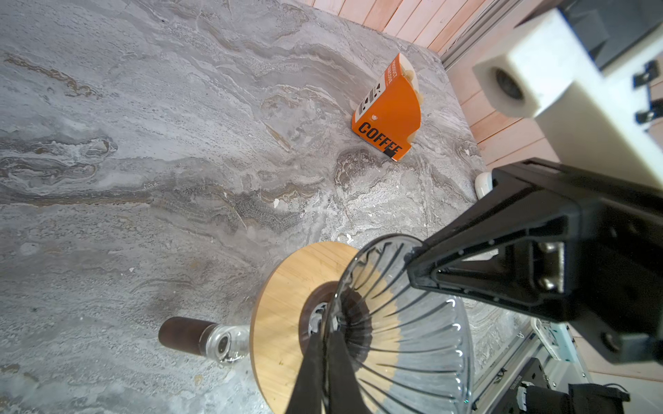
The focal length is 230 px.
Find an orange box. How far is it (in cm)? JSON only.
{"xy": [389, 111], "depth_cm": 37.1}
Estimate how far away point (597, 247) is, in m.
0.108
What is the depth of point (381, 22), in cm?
55.7
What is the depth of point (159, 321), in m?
0.218
